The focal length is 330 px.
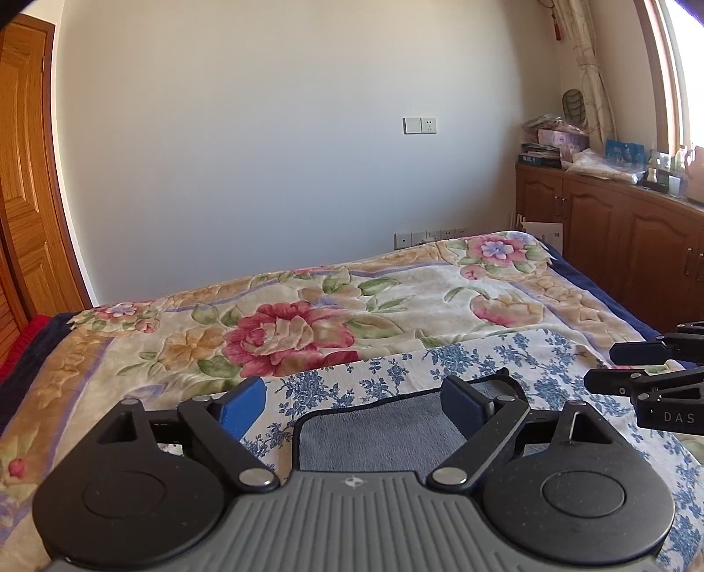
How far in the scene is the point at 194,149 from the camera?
1.26m

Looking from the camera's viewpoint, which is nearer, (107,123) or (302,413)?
(302,413)

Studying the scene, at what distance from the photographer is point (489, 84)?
4.412 feet

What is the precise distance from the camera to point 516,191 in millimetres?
1630

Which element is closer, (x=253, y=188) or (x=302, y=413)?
(x=302, y=413)

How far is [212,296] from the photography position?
79.6 centimetres

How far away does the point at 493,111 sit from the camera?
141.4cm

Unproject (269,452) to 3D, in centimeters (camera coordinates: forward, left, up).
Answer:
(35.8, 10.4, -17.8)

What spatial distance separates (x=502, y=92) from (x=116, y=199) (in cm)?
209.2

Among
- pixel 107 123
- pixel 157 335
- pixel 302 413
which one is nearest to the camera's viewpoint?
pixel 302 413

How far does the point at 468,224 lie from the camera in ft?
5.52

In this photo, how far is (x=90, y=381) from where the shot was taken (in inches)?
18.58

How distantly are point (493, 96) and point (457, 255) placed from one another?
119.2 cm

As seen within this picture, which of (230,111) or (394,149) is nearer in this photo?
(230,111)

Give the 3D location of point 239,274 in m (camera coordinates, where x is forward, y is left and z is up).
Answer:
(1.575, 0.584, 0.150)

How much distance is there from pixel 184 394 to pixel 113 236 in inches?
54.99

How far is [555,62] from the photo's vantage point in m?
1.29

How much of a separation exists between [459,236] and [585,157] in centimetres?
82.4

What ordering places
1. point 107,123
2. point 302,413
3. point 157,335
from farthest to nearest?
point 107,123 → point 157,335 → point 302,413

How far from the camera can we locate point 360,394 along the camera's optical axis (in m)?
0.44

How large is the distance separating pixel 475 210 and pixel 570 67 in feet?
3.72

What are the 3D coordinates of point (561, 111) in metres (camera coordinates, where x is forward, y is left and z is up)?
(1.437, -1.253, 1.173)

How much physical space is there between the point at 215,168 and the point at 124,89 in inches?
27.22
